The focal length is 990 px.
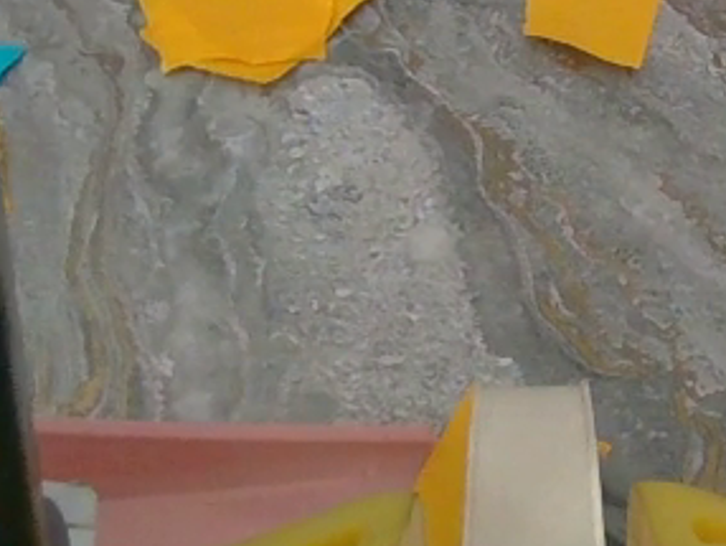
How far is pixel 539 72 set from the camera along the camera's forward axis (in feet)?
0.967

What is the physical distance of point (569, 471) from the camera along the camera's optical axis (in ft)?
0.316

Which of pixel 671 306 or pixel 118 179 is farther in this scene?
pixel 118 179

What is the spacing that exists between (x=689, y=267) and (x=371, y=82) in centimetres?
10.8

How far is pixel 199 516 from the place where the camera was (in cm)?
25.1

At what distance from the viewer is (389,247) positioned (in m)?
0.276

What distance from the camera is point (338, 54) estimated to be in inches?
11.91

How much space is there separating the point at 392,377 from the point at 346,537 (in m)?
0.177

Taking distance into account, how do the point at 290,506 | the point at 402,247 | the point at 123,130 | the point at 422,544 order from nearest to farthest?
1. the point at 422,544
2. the point at 290,506
3. the point at 402,247
4. the point at 123,130

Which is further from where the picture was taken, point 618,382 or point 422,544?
point 618,382

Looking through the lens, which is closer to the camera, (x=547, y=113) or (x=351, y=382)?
(x=351, y=382)

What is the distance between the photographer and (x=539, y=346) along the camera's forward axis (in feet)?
0.858

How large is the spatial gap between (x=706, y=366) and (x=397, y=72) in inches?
4.92

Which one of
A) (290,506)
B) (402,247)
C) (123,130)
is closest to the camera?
(290,506)

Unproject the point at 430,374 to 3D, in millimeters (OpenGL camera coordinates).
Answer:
(18, -26, -261)

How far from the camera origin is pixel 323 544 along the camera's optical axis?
0.084 m

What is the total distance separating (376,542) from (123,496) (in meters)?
0.182

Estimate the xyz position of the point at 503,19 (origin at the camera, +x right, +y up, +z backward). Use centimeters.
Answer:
(4.4, 8.0, -30.3)

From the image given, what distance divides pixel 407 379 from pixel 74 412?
8.3 centimetres

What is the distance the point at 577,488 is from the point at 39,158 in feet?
0.774

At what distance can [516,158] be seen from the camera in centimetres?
28.3

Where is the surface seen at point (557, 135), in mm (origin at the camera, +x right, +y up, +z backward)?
(57, 40, -285)

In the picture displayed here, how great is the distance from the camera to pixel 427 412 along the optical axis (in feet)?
0.844
